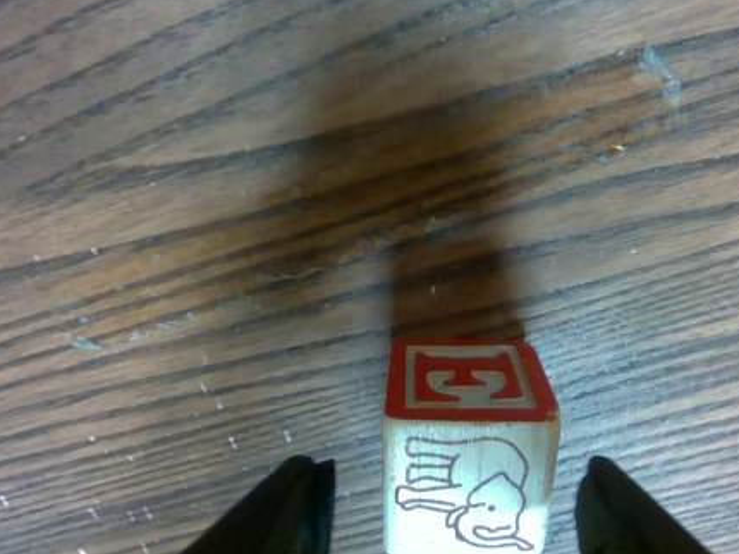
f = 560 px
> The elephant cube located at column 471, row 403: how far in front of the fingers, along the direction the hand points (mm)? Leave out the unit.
6
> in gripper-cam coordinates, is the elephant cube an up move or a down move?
up
